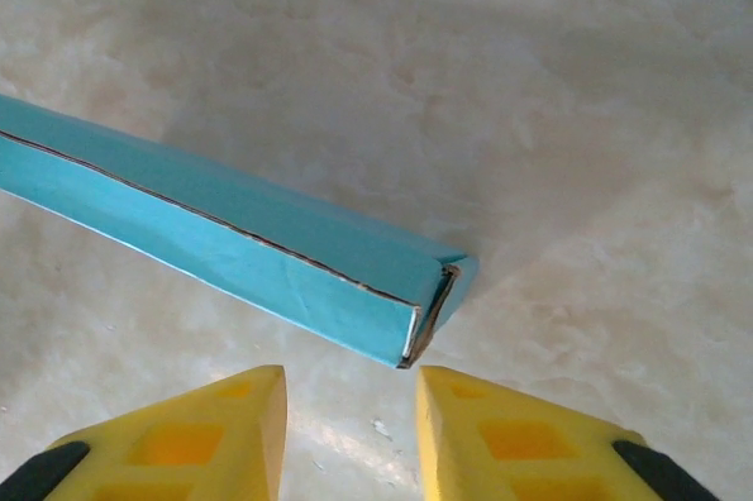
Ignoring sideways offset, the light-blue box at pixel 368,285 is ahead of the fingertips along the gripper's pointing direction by 3.4 centimetres.
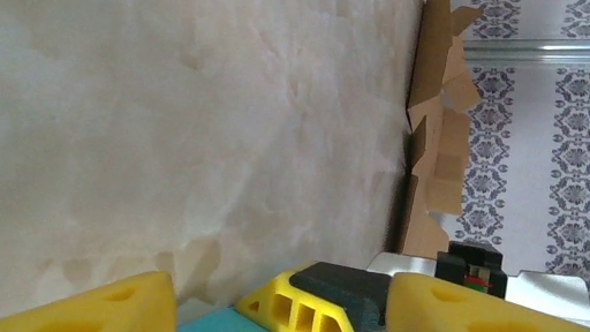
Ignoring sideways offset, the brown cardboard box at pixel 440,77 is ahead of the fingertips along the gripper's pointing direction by 36.4 centimetres.
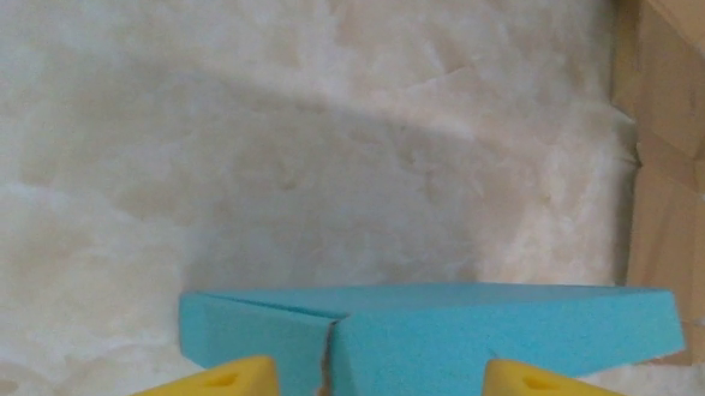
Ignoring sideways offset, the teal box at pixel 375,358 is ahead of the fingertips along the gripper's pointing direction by 2.3 centimetres.
